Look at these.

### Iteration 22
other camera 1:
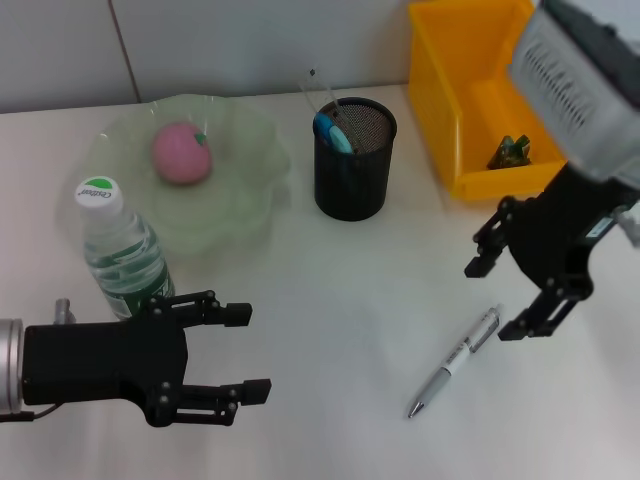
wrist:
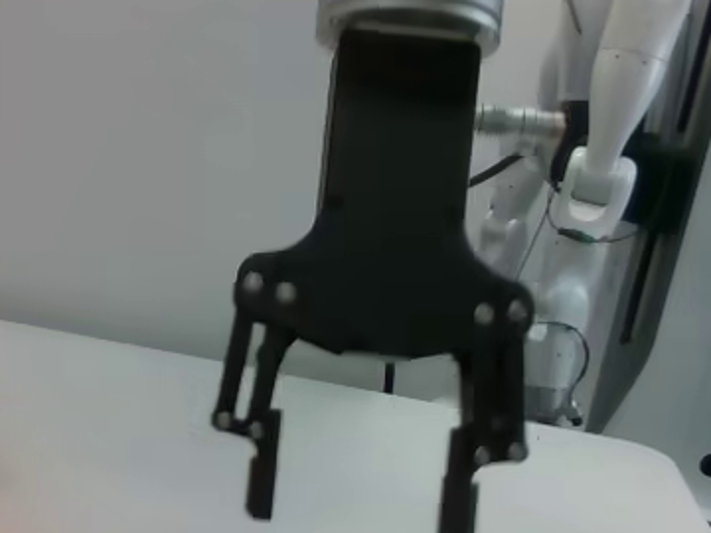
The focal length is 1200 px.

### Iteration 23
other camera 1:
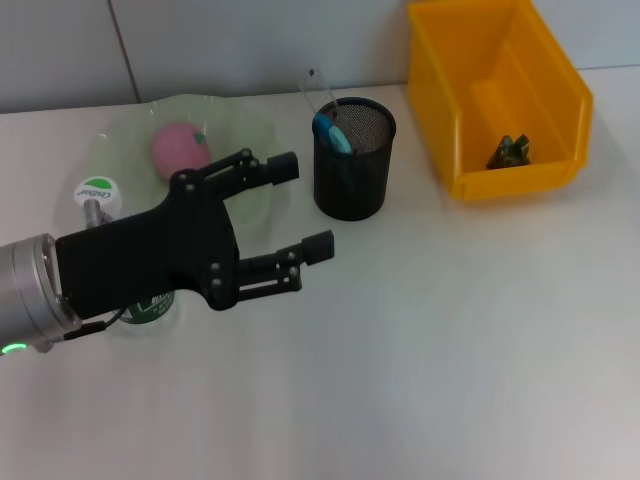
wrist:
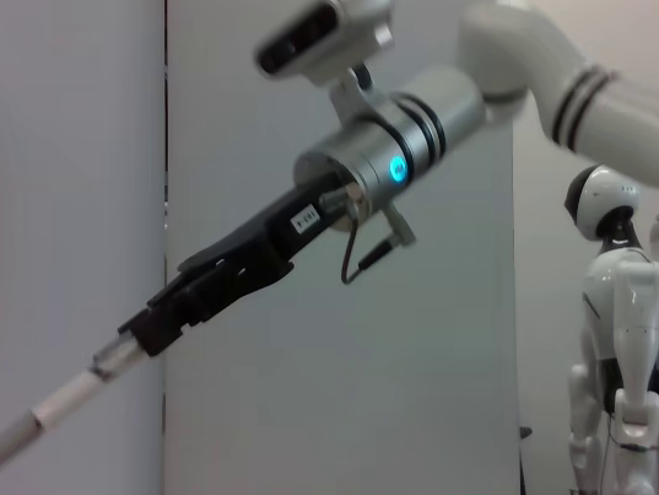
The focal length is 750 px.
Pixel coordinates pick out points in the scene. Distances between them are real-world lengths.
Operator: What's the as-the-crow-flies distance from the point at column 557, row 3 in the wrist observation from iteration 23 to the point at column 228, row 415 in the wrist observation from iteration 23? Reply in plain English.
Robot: Straight-line distance, the point at column 557, row 3 in the wrist observation from iteration 23 to the point at column 228, row 415 in the wrist observation from iteration 23: 2.267 m.
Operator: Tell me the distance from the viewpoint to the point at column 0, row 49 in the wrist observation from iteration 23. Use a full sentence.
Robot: The distance between the camera and the point at column 0, row 49 in the wrist observation from iteration 23 comes out to 0.591 m.
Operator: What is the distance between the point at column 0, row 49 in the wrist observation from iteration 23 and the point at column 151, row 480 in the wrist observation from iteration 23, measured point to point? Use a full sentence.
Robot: The segment joining the point at column 0, row 49 in the wrist observation from iteration 23 and the point at column 151, row 480 in the wrist observation from iteration 23 has a length of 0.487 m.
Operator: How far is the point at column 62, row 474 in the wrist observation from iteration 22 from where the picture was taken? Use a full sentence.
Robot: Seen from the camera, the point at column 62, row 474 in the wrist observation from iteration 22 lies at a depth of 0.601 m.
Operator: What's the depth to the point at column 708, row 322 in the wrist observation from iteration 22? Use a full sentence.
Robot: The scene depth at the point at column 708, row 322 in the wrist observation from iteration 22 is 2.044 m.
